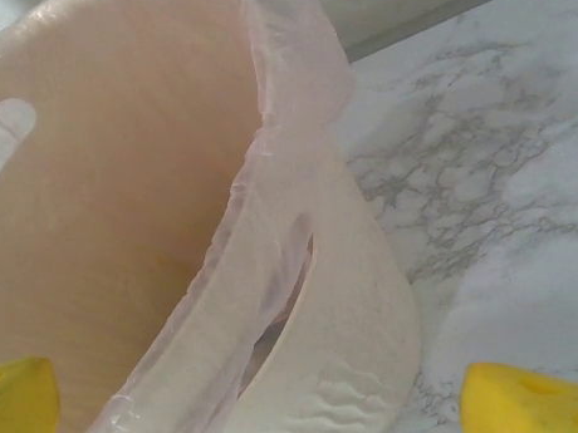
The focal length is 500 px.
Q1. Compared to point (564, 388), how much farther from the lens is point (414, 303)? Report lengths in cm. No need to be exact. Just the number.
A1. 32

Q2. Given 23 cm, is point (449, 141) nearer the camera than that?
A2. No.

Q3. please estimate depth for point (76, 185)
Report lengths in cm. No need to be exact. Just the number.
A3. 35

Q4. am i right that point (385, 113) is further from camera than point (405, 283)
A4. Yes.

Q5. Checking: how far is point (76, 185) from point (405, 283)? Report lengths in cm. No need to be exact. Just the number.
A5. 26

